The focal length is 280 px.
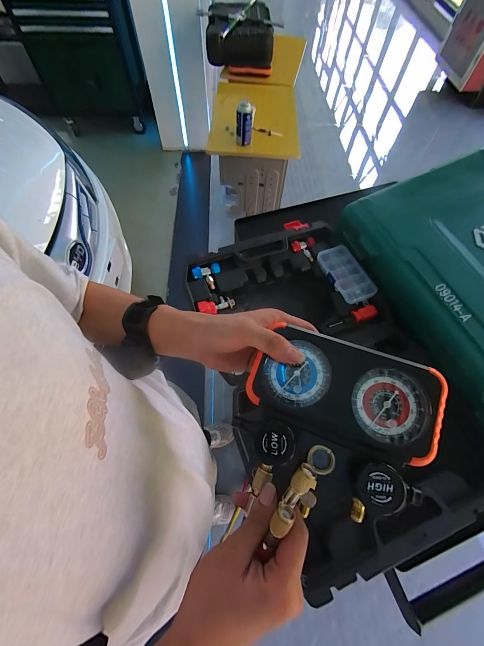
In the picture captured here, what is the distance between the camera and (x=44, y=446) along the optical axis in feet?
0.56

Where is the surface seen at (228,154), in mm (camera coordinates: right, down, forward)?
(-56, -708, 1179)

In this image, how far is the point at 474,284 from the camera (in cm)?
48.7

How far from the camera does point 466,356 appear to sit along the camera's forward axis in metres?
0.43

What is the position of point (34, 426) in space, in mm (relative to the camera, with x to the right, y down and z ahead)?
(-125, 62, 169)

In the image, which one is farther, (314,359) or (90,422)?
(314,359)

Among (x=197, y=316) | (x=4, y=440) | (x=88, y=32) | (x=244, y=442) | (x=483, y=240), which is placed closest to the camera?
(x=4, y=440)

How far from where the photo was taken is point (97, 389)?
223 mm

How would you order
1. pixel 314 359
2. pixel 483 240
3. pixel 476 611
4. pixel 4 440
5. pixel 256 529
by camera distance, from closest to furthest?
pixel 4 440
pixel 256 529
pixel 314 359
pixel 483 240
pixel 476 611

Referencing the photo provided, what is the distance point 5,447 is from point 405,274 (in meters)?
0.57

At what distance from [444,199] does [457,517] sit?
53.4 cm

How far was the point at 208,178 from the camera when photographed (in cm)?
221.5

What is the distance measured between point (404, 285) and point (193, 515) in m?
0.50

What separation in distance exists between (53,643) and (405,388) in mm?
293

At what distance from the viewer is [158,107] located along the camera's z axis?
2.12 meters

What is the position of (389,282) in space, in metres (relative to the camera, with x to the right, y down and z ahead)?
(0.277, -0.076, 0.527)

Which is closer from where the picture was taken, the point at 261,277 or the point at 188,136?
the point at 261,277

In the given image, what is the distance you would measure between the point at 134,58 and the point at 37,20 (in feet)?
1.93

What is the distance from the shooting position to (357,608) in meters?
1.20

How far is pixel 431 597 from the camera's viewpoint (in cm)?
41.8

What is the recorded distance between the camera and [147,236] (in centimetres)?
203.5

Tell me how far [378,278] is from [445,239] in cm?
13.4

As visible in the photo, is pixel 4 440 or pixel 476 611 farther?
pixel 476 611
